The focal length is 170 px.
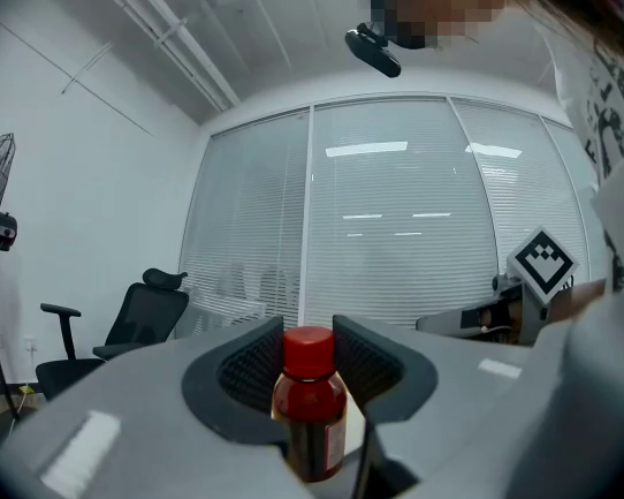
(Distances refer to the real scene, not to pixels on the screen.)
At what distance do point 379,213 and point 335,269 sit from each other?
394mm

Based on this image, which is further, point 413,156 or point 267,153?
point 267,153

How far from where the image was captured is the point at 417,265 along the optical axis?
2.727 feet

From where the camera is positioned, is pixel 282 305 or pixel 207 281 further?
pixel 207 281

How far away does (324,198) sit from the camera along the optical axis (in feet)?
3.336

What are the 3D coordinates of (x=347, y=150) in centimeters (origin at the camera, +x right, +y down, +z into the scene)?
(23.4, -65.2, 102.7)

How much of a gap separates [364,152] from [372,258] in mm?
680

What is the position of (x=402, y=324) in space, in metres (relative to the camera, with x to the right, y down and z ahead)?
(0.460, 0.391, 0.807)

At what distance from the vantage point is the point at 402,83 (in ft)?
3.220

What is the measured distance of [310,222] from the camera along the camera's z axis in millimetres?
1010

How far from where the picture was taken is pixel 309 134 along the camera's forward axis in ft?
3.602

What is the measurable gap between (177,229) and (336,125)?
156.1 centimetres

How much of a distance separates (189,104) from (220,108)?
1.256 feet

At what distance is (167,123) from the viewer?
43.54 inches

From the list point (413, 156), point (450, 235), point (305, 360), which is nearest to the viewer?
point (305, 360)

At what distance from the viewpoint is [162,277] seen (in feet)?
3.165

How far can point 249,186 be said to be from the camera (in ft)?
3.865

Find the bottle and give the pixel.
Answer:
(312,414)
